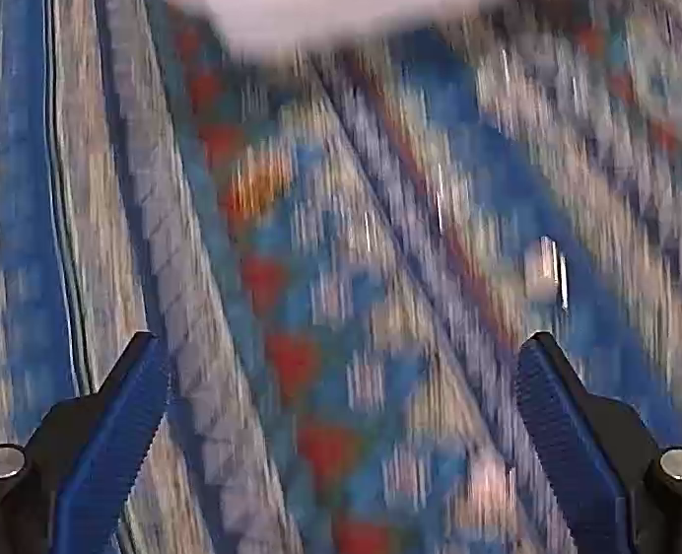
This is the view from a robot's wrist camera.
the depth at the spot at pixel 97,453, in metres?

About 0.080 metres.

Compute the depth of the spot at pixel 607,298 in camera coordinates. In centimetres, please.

About 23.2 centimetres.

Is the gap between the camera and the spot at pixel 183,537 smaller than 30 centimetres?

Yes.

